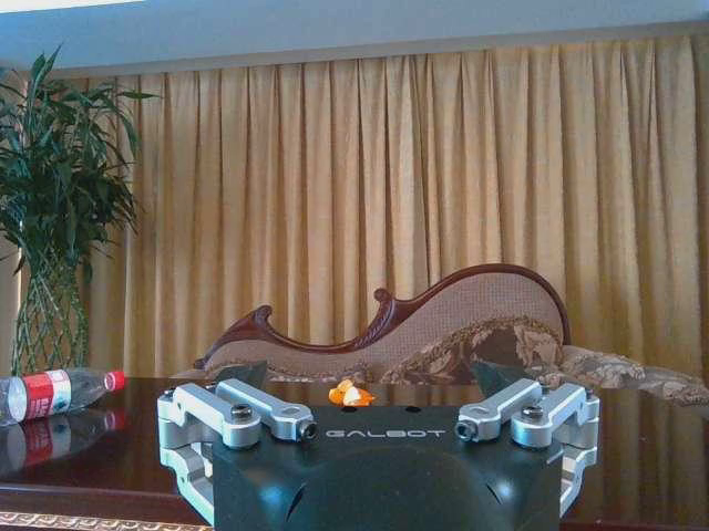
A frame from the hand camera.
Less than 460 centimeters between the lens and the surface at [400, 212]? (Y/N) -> Y
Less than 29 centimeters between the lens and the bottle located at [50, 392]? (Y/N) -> N
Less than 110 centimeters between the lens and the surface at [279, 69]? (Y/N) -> N
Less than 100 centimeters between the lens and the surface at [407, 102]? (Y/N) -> N
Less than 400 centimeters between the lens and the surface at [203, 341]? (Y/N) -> Y
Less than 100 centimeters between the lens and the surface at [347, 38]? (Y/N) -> N
